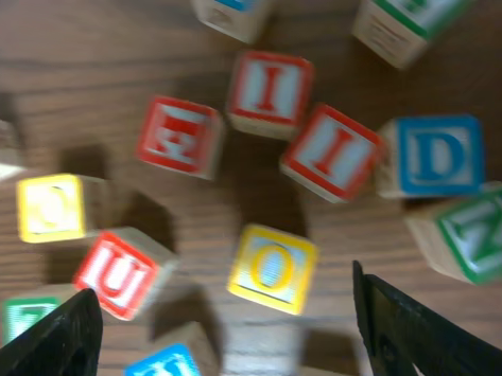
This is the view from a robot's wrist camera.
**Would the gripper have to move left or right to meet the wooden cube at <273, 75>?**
Right.

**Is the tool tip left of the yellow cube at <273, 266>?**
Yes.

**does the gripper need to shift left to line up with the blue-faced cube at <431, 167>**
No.

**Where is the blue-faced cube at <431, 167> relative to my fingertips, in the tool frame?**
Right 8.2 cm, then up 2.3 cm, then forward 5.4 cm.

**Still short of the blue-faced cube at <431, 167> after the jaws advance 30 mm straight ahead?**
Yes.

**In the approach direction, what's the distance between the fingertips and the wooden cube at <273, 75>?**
8.2 cm.

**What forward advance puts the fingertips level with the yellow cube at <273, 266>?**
4.3 cm.

